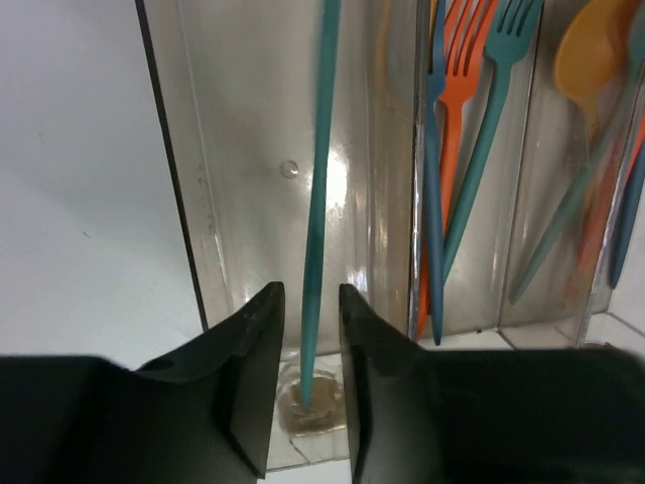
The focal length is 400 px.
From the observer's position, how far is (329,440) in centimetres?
17.9

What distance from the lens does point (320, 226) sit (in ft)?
0.551

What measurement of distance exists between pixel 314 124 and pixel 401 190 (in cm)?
5.3

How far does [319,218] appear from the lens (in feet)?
0.554

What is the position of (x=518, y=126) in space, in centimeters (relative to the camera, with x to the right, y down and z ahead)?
(9.7, -5.8, 19.1)

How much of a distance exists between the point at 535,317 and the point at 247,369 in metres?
0.212

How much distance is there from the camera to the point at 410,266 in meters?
0.207

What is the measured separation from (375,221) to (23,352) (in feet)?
0.626

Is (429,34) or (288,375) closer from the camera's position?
(429,34)

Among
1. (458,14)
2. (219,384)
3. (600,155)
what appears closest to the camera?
(219,384)

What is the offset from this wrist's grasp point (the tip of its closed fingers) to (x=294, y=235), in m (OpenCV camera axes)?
(-0.007, -0.021, 0.046)

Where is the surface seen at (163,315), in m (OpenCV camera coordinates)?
(-0.082, 0.037, 0.202)

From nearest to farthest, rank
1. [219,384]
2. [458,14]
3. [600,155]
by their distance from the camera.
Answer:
[219,384], [458,14], [600,155]

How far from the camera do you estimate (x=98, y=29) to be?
0.503 feet

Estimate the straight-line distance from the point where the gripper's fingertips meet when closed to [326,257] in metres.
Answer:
0.054

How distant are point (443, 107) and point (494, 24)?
0.125 feet

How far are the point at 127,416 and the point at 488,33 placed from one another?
0.190 metres

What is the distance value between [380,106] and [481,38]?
50 millimetres

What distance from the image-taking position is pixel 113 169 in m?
0.172

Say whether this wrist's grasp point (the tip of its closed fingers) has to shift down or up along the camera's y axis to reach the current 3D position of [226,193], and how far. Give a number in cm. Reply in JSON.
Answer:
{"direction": "up", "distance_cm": 4.0}

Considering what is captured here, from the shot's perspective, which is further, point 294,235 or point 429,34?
point 294,235

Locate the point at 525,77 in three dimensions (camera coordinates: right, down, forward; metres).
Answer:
(0.096, -0.078, 0.181)

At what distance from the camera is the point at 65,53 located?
15.5 cm

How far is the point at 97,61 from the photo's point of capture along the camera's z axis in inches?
6.18

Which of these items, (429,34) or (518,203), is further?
(518,203)

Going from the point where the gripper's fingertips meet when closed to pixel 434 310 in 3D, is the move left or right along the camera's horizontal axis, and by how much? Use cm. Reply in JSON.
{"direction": "right", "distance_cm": 6.8}

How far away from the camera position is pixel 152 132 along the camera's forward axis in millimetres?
169
